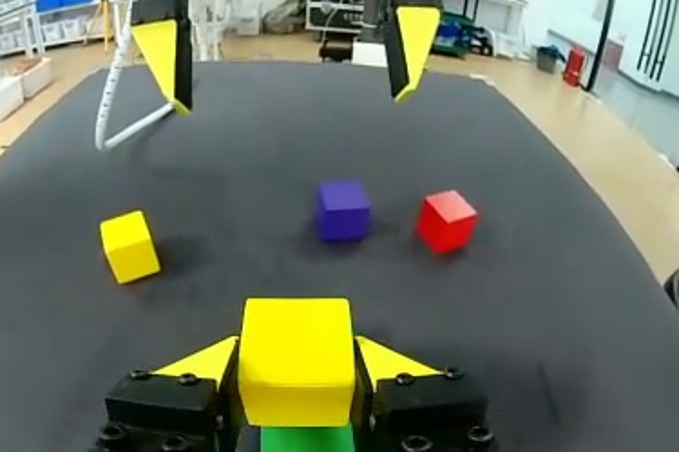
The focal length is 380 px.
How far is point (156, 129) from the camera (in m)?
0.385
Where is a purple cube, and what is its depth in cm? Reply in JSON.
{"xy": [344, 208], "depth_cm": 25.3}
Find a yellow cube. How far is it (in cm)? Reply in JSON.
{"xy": [296, 344], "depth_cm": 10.0}
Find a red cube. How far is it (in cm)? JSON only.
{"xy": [446, 225], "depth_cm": 24.7}
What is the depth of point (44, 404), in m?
0.148
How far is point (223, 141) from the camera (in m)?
0.368
